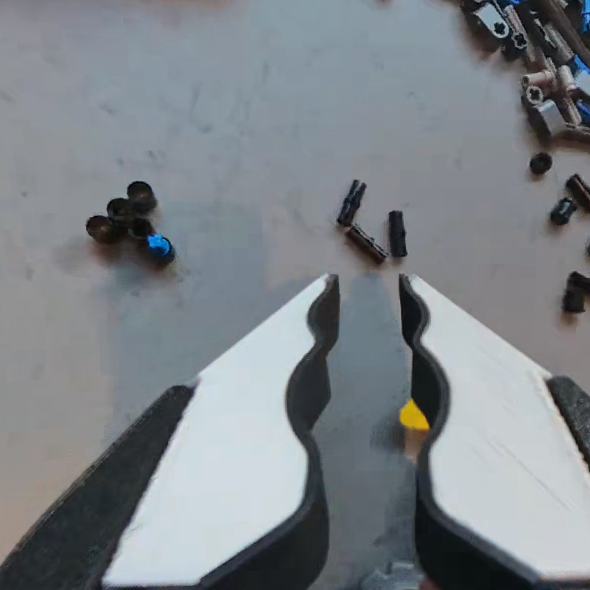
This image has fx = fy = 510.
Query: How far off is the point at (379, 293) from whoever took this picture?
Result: 18.2 cm
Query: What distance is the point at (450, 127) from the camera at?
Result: 19.2 cm
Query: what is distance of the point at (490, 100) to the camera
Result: 19.4 cm
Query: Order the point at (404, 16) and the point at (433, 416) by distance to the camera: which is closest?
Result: the point at (433, 416)
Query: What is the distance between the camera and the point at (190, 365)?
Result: 17.4 cm
